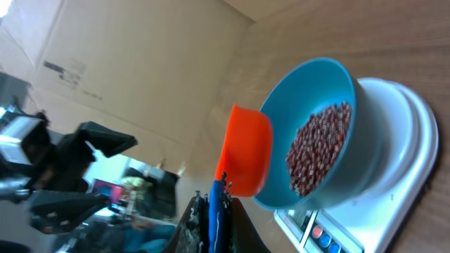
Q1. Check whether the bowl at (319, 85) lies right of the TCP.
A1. Yes

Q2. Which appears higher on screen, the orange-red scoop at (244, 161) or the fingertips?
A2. In the photo, the orange-red scoop at (244, 161) appears higher than the fingertips.

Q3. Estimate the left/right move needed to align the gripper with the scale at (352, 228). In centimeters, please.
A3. Looks like 13 cm to the right.

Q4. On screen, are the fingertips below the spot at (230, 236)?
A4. No.

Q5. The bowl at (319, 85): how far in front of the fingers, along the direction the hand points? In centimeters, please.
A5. 20 cm forward.

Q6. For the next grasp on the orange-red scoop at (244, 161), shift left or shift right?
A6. Right, judging by the image.

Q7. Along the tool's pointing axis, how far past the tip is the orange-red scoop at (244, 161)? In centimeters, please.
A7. Approx. 4 cm.

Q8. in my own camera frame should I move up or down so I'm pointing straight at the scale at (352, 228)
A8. Down, in the image.

